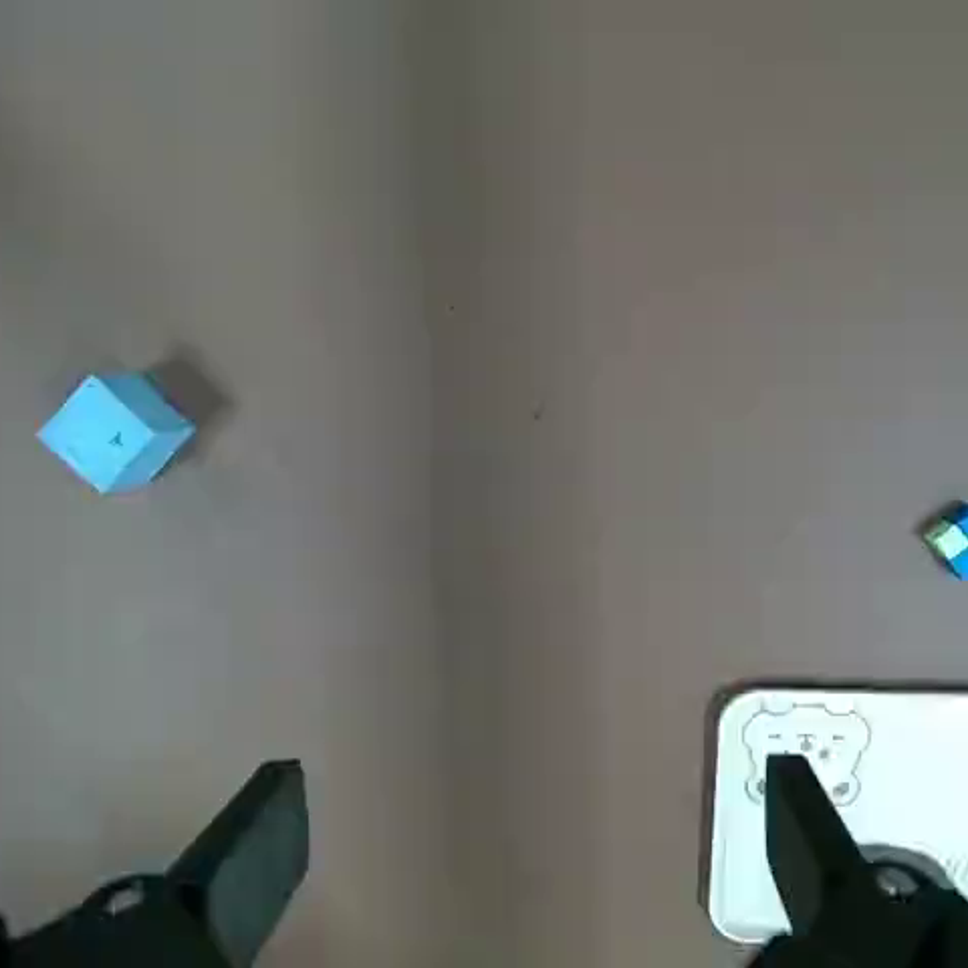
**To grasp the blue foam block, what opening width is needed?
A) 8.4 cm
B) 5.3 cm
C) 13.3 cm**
A)

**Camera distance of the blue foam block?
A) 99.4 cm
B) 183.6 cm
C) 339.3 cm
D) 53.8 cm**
D)

